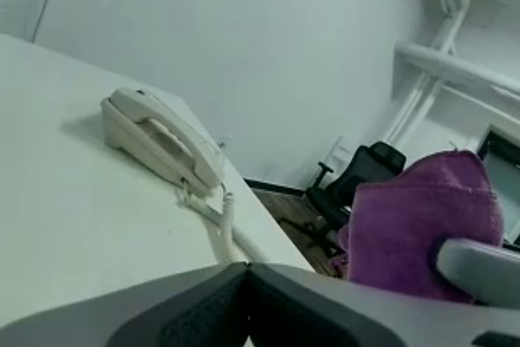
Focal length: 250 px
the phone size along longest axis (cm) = 20.7
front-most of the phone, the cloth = cloth
